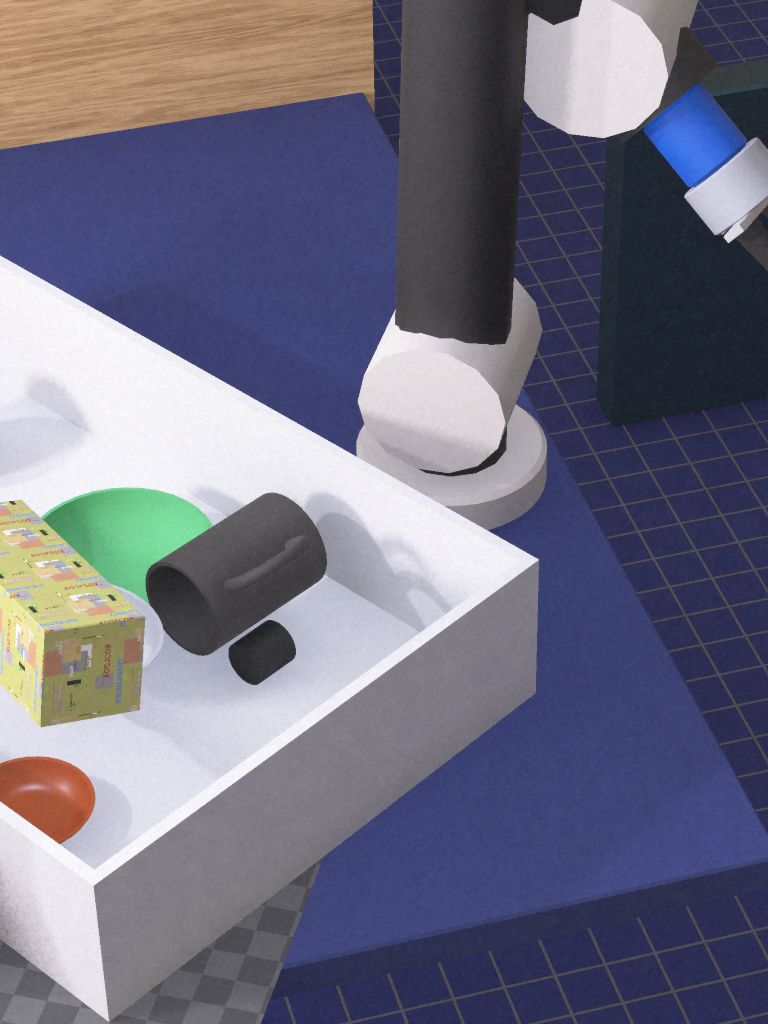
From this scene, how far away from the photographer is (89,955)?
169.7cm

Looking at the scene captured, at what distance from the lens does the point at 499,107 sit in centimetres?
189.1

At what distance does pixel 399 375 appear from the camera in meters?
2.013

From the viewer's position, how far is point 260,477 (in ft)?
6.703

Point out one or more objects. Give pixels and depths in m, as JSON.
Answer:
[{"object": "mug", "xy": [236, 573], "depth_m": 1.912}, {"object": "bowl", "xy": [47, 794], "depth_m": 1.868}]

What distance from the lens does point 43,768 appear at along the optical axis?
1.874 m

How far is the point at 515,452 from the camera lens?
2103 mm

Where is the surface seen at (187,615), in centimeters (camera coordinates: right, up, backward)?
(-13.7, -7.2, -196.3)

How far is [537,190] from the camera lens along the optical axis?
12.214 feet

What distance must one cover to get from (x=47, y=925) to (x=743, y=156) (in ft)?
2.293

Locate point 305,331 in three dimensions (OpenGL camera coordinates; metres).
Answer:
(-0.064, 0.147, -2.289)

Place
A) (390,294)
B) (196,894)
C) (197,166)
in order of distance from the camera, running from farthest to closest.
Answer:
(197,166) → (390,294) → (196,894)

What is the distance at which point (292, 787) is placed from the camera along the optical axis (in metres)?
1.765

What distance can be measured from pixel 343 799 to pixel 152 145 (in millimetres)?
886

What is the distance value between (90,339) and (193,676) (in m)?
0.301

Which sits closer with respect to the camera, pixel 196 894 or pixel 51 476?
pixel 196 894

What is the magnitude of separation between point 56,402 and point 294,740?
1.780 ft

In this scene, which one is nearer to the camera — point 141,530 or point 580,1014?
point 141,530
